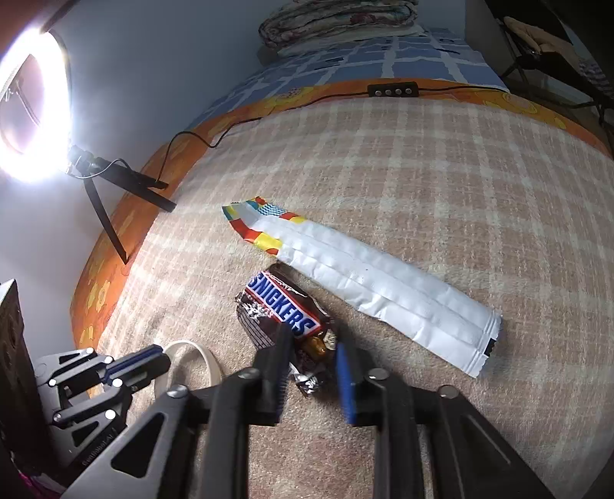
Trimming the picture from its right side, which would disappear sooner: the white packet seen at [383, 292] or the white strip seen at [199, 357]?
A: the white packet
B: the white strip
A
Which side edge, left or right, would the white strip seen at [199, 357] leave the frame through if it took the longest horizontal path out?
A: left
B: right
B
